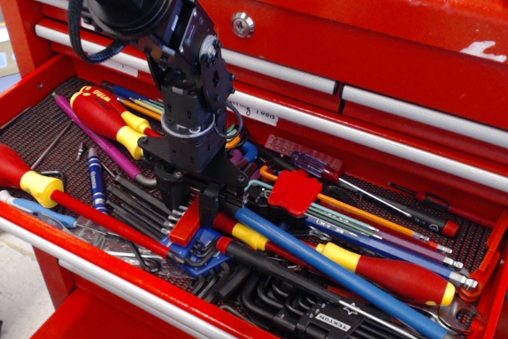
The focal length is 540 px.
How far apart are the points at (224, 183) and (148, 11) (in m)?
0.18
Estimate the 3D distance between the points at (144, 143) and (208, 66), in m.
0.12
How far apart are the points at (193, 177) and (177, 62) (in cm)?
14.1
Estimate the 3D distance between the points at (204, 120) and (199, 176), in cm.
4.9
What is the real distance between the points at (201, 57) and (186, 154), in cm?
9.2
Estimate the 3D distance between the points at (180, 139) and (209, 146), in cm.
3.6
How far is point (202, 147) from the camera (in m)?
0.40
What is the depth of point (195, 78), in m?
0.37
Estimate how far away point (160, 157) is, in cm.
43.1
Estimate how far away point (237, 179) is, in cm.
41.6
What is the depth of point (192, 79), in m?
0.37
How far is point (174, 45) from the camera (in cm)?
30.8
